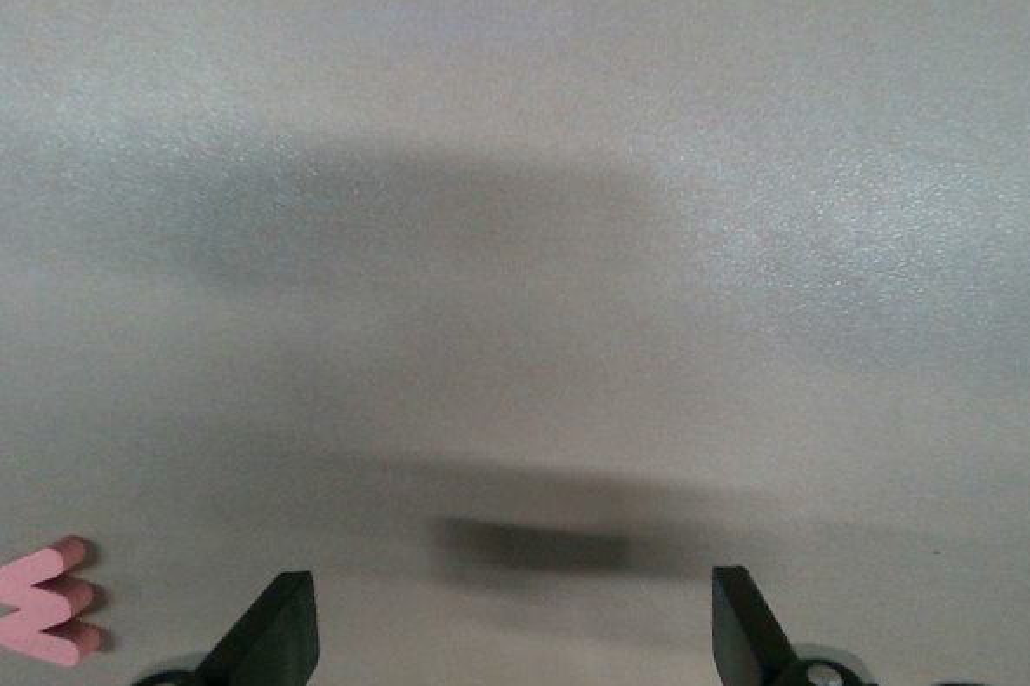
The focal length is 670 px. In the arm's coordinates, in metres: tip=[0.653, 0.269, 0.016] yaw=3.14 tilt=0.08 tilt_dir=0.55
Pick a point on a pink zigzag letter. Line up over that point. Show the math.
Pink zigzag letter: pixel (47, 598)
Where the gripper would land: (524, 540)
Offset right in the image ~ -0.135 m
Offset up in the image ~ -0.016 m
Image right, in the arm's axes = (cos(yaw), sin(yaw)) = (cos(3.14), sin(3.14)) = (-1.000, 0.002)
Image up, in the arm's axes = (-sin(yaw), cos(yaw)) = (-0.002, -1.000)
Move = offset right * image right + offset up * image up = -0.135 * (-1.000, 0.002) + (-0.016) * (-0.002, -1.000) = (0.135, 0.016) m
Target = tip + move = (0.653, 0.269) + (0.135, 0.016) = (0.788, 0.285) m
Length of the move = sqrt(0.135**2 + 0.016**2) = 0.136 m
Lined up already (within 0.02 m)? 0.136 >= 0.02, so no
